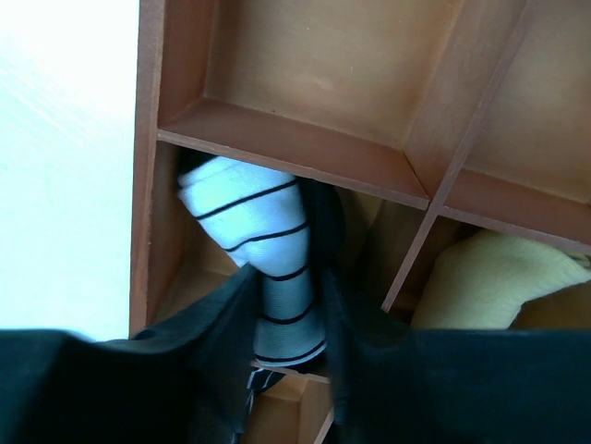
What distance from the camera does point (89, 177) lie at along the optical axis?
159 mm

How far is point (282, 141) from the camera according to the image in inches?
4.58

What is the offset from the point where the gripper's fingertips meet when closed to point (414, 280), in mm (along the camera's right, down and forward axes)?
(58, 10, 24)

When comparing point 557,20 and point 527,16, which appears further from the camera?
point 557,20

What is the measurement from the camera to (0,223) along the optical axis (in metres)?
0.174

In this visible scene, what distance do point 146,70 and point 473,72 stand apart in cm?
8.7

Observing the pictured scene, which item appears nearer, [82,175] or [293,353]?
[293,353]

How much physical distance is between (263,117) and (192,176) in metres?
0.034

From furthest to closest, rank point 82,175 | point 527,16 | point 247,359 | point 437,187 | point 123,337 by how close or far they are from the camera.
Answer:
point 123,337
point 82,175
point 247,359
point 437,187
point 527,16

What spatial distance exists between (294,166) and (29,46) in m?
0.114

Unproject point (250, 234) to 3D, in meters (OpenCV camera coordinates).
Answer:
(-0.017, 0.005, 0.122)

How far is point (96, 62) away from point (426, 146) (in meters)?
0.124

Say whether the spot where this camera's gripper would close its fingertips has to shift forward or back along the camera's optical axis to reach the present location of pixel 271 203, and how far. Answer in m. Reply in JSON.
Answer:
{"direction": "back", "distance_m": 0.029}

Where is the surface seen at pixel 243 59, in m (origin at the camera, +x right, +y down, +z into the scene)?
(-0.021, -0.057, 0.128)

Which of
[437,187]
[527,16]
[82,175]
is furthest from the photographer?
[82,175]

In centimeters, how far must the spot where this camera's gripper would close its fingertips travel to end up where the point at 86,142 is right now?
10.0

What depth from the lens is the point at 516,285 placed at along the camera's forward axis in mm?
123

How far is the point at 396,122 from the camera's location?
0.449 feet

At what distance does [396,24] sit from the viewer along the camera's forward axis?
0.121 metres

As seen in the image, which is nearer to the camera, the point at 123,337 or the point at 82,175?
the point at 82,175

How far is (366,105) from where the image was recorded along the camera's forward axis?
0.134 meters

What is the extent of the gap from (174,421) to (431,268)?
0.135m

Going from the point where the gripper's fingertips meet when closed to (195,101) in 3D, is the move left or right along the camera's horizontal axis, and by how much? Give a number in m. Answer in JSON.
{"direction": "left", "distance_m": 0.032}

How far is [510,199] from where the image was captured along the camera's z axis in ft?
0.422

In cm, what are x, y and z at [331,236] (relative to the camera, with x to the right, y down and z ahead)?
(1.1, 0.6, 13.9)

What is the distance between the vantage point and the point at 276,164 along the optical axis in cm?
10.5

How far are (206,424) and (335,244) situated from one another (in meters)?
0.080
